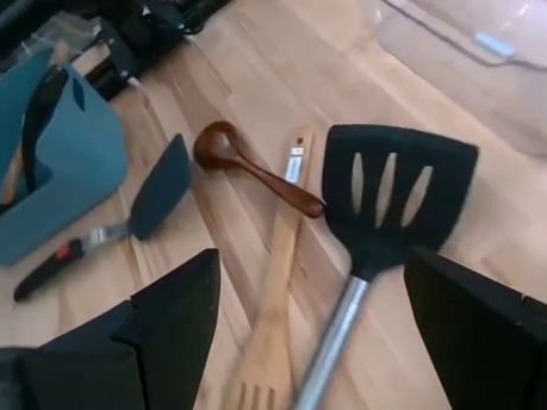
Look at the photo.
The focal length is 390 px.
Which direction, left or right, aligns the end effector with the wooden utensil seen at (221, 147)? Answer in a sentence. To reach the wooden utensil seen at (221, 147), the hand has to go left.
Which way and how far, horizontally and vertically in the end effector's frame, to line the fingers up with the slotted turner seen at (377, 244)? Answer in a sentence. The sideways and vertical offset from the gripper's axis to the slotted turner seen at (377, 244) is 63 millimetres right and 87 millimetres down.
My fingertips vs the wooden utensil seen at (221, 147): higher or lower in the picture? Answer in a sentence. In the picture, the fingertips appear lower than the wooden utensil seen at (221, 147).
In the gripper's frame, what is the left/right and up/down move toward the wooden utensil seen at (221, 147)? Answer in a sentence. The sideways and vertical offset from the gripper's axis to the wooden utensil seen at (221, 147) is 77 millimetres left and 43 millimetres down.
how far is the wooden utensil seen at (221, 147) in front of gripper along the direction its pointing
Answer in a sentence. To be level with the wooden utensil seen at (221, 147), the gripper must still advance 313 millimetres.
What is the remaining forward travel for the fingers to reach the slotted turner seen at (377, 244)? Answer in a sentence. The slotted turner seen at (377, 244) lies ahead of the gripper tips, along the gripper axis, by 174 millimetres.
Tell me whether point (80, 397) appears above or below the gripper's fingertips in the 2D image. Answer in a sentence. Point (80, 397) appears below the gripper's fingertips in the 2D image.
